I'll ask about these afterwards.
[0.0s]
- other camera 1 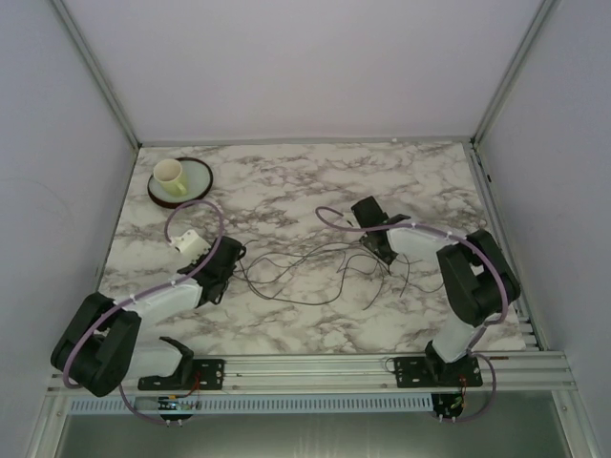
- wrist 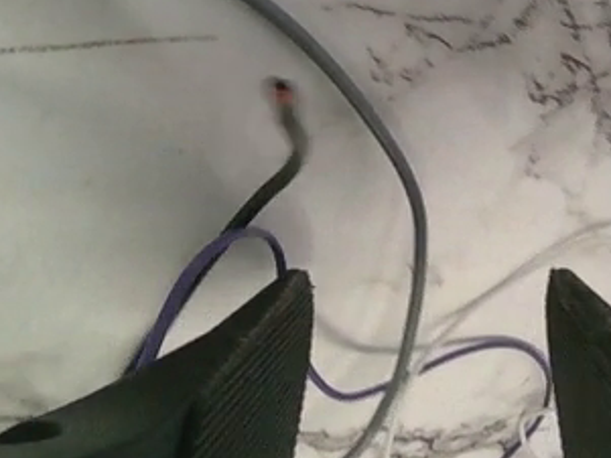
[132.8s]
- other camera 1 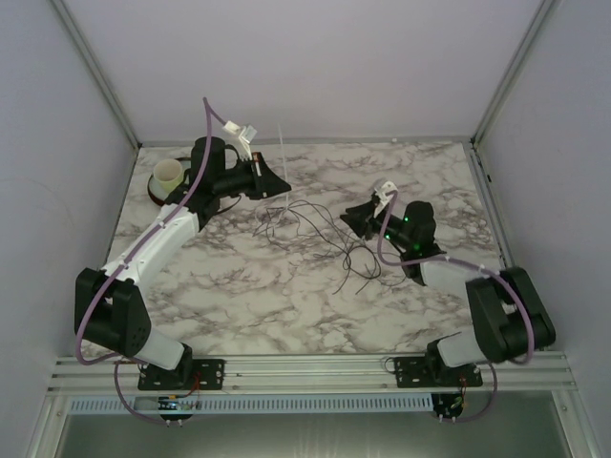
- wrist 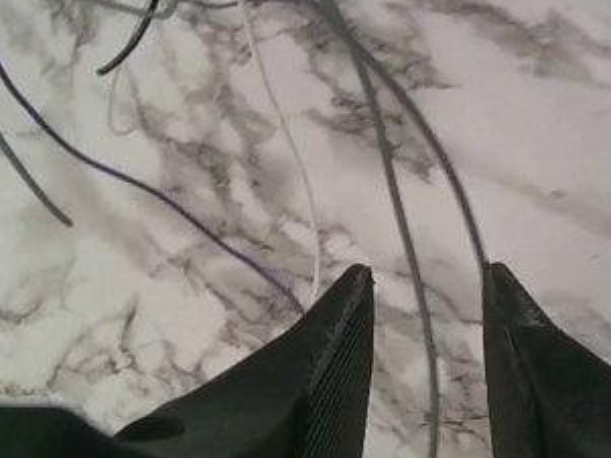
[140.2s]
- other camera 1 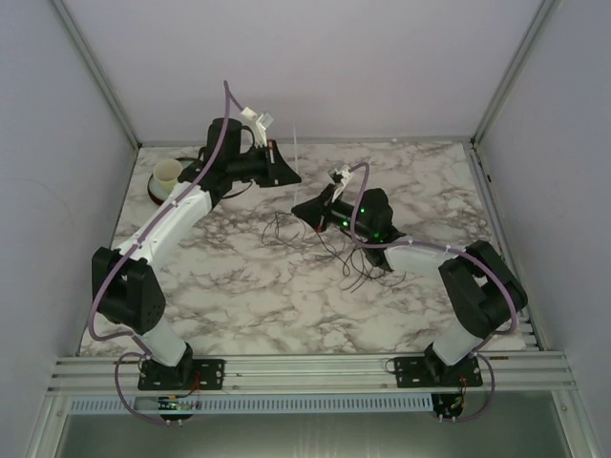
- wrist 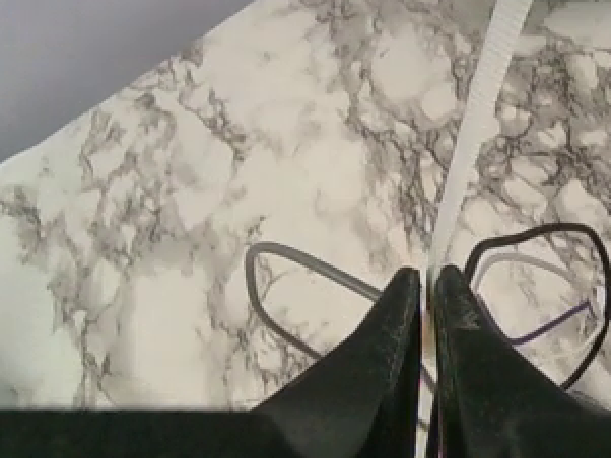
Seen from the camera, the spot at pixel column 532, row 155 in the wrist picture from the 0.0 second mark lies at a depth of 174 millimetres.
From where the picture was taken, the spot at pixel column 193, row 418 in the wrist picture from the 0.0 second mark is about 84 millimetres away.
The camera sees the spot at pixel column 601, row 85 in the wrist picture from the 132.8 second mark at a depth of 359 millimetres.
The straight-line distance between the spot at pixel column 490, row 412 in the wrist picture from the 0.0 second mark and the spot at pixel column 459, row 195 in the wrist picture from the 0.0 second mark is 94 millimetres.
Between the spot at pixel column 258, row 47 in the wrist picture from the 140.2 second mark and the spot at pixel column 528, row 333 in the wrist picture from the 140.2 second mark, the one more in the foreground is the spot at pixel column 528, row 333 in the wrist picture from the 140.2 second mark.
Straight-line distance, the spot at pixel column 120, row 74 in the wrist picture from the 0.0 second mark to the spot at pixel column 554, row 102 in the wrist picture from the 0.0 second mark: 92 millimetres.
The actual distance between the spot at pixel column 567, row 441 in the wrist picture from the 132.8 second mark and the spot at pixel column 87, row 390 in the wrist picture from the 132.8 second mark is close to 280 millimetres.
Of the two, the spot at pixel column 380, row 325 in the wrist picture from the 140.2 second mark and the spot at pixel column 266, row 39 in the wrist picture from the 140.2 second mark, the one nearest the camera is the spot at pixel column 380, row 325 in the wrist picture from the 140.2 second mark.
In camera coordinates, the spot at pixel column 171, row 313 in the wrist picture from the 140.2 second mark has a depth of 489 millimetres.
